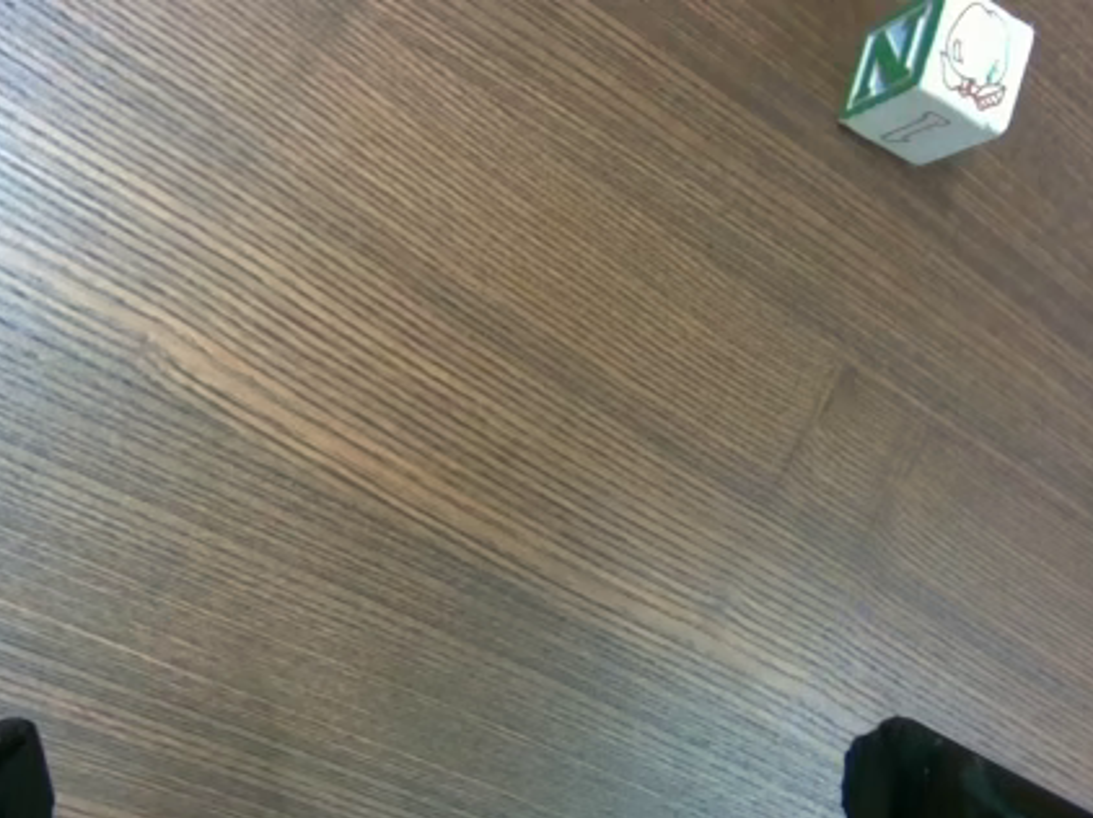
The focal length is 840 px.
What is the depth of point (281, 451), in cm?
19.7
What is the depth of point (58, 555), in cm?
18.4
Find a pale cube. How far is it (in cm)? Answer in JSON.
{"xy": [946, 53], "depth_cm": 21.1}
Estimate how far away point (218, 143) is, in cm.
19.0
